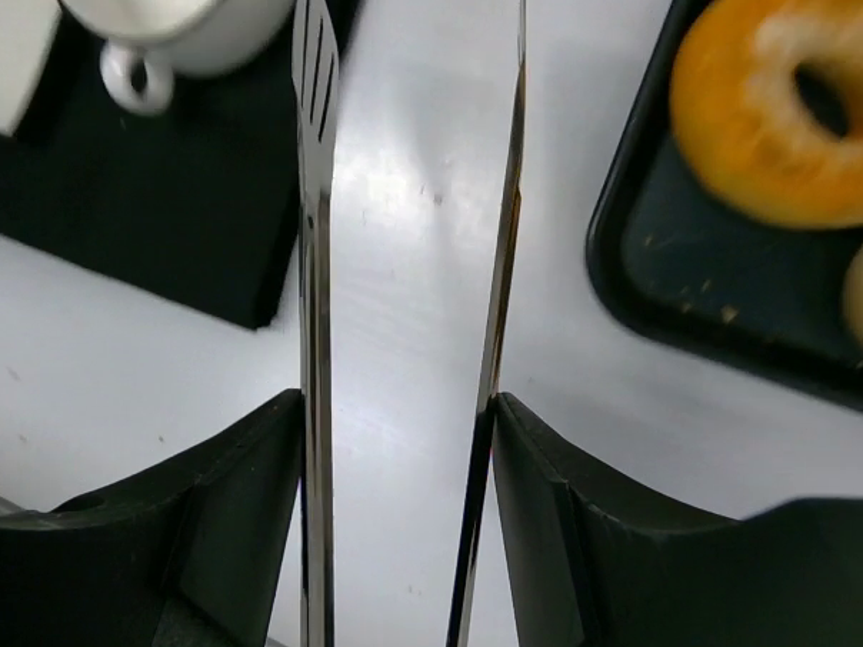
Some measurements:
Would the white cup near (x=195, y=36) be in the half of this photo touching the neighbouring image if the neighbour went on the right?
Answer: no
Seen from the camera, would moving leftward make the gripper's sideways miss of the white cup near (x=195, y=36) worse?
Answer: no
